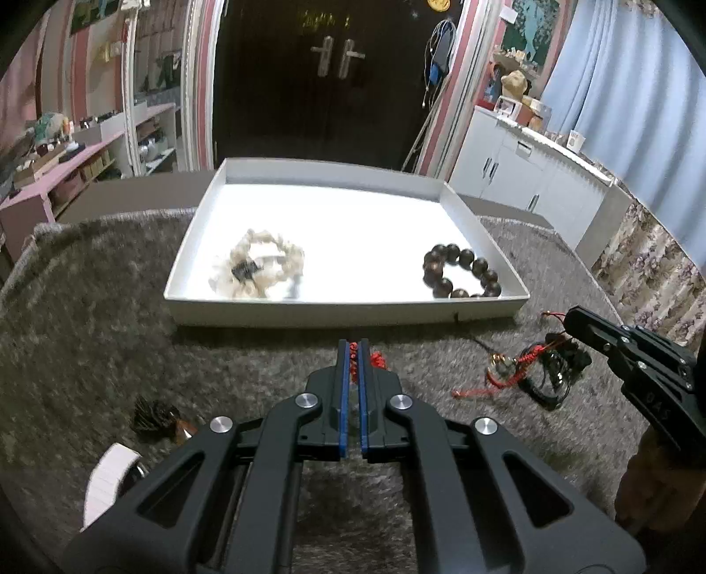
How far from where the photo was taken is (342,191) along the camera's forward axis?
1.195 ft

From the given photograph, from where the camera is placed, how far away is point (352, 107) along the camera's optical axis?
1.488m

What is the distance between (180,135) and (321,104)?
3.987 feet

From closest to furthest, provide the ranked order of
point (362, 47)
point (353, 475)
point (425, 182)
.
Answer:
point (353, 475)
point (425, 182)
point (362, 47)

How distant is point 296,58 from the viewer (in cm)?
118.8

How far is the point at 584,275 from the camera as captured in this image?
389mm

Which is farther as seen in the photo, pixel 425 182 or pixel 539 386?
pixel 425 182

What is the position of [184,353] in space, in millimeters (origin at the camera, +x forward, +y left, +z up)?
(166, 122, -52)

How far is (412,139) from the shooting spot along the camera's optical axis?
1.715m

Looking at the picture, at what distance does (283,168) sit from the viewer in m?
0.341

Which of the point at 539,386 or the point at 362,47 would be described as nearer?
the point at 539,386

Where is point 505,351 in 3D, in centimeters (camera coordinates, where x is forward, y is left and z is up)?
(22.9, -14.9, -6.8)

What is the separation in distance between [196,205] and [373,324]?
25.9cm

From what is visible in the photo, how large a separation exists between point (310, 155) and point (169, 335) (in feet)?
5.804

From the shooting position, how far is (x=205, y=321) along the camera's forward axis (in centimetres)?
17.9

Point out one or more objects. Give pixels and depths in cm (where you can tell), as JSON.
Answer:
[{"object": "pendant", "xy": [375, 360]}, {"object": "dark round-bead bracelet", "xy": [459, 273]}, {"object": "pale beaded bracelet", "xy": [260, 269]}, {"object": "grey shaggy rug", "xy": [110, 344]}, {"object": "white tray", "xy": [344, 315], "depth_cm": 20.0}, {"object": "black band", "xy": [547, 380]}]

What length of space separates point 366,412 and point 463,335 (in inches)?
7.27

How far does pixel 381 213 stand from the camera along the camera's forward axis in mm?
345
